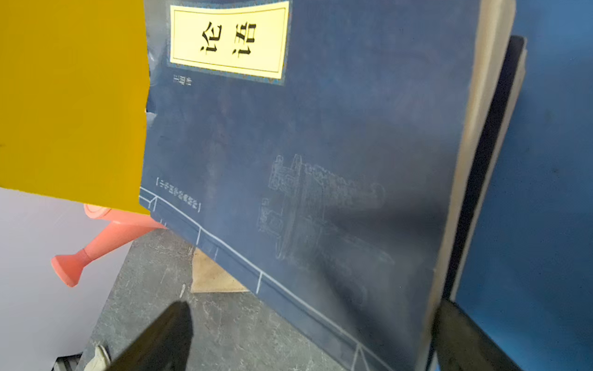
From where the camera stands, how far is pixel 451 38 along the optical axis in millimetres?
80

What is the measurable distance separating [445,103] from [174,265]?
1.520 ft

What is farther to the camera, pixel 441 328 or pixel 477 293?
pixel 477 293

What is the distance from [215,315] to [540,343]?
355 mm

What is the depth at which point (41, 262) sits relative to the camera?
1.722ft

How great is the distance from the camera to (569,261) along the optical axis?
0.362 ft

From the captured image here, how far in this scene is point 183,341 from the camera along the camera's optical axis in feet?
0.332

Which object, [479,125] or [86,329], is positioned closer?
[479,125]

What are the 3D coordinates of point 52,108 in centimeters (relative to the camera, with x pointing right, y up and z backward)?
(-13.2, 4.1, -17.3)

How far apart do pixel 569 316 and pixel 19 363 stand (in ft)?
2.409

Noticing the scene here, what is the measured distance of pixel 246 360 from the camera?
0.363 m

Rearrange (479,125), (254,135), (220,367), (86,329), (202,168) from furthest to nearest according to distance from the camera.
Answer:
(86,329) → (220,367) → (202,168) → (254,135) → (479,125)

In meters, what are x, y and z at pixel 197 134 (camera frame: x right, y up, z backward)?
(-0.055, 0.028, -0.176)

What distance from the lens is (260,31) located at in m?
0.135

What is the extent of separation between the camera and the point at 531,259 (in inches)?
4.60

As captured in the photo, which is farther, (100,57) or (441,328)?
(100,57)

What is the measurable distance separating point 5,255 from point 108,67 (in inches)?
18.07

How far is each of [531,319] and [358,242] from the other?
6.7 cm

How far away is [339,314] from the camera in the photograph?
0.390 ft

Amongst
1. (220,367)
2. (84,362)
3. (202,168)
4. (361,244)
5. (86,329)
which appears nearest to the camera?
(361,244)

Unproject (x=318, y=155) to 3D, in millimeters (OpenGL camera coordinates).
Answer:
(9, 11, -121)

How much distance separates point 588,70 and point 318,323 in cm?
14.1

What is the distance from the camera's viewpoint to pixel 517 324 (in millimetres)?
117
